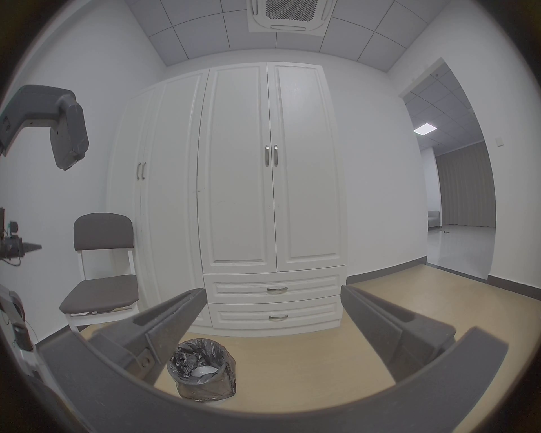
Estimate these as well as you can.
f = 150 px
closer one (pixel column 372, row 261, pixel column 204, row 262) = pixel column 204, row 262
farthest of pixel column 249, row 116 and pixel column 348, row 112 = pixel column 348, row 112
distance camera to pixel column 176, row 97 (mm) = 687
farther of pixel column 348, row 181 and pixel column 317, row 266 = pixel column 348, row 181
